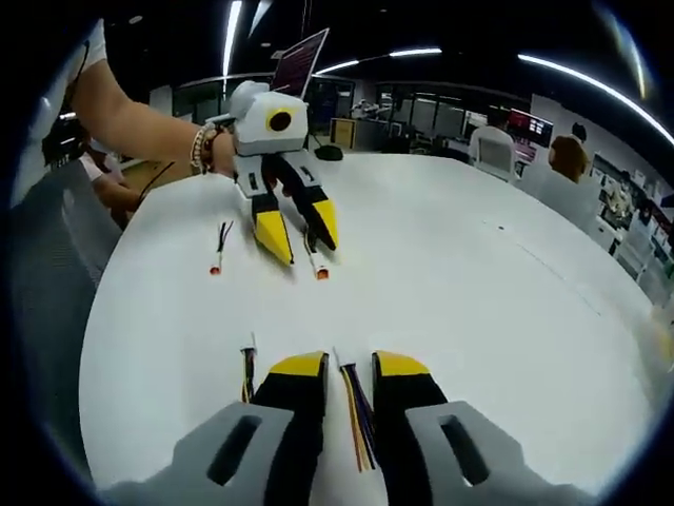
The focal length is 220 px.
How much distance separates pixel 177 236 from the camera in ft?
0.750

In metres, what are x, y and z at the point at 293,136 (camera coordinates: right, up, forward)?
(-0.055, 0.127, 0.207)

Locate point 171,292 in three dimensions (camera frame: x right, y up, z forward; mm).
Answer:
(-161, -34, 157)

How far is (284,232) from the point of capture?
183 mm

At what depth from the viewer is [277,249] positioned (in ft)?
0.597

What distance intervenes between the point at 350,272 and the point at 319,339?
0.248 feet

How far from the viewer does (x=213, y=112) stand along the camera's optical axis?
4.113 m

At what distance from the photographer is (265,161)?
8.61 inches

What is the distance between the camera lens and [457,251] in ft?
0.809

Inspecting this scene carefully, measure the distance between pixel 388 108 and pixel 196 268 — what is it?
18.780ft

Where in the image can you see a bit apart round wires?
(358, 422)

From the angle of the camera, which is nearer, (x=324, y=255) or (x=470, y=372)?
(x=470, y=372)

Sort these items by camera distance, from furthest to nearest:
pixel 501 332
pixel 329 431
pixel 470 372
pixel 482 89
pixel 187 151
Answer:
pixel 482 89 → pixel 187 151 → pixel 501 332 → pixel 470 372 → pixel 329 431

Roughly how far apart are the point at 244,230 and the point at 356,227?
13.7 cm

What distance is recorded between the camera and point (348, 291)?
7.22 inches

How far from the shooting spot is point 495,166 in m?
1.786

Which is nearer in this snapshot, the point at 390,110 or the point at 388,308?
the point at 388,308

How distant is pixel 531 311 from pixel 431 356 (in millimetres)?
142
